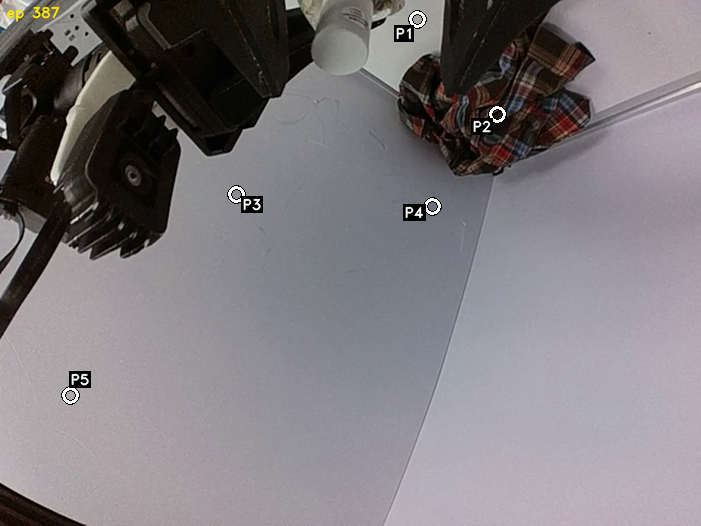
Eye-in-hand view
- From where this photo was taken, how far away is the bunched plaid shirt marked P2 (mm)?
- 543 mm
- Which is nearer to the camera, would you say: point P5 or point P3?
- point P5
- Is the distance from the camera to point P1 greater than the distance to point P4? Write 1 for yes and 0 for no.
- 0
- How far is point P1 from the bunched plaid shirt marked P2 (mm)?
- 210 mm
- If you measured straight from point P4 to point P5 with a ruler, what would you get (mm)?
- 738 mm
